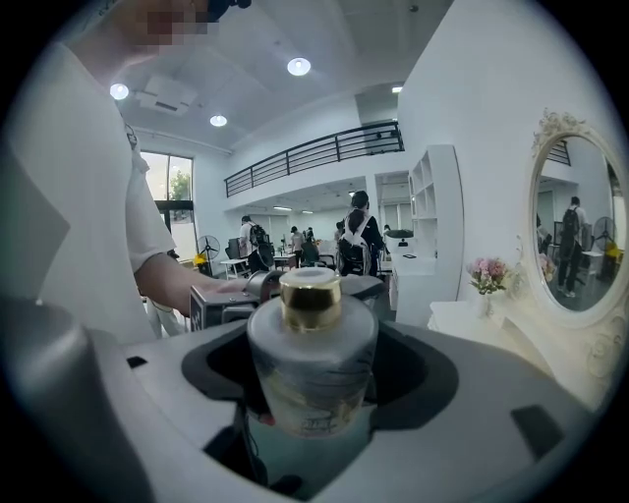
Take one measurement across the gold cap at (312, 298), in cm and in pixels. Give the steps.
Physical size ≈ 3.2 cm
Endpoints: (282, 300), (340, 297)
Apparent size = √((340 - 282)² + (300 - 297)²) = 58 px
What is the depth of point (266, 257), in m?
2.935
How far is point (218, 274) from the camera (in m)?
4.616
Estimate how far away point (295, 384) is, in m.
0.062
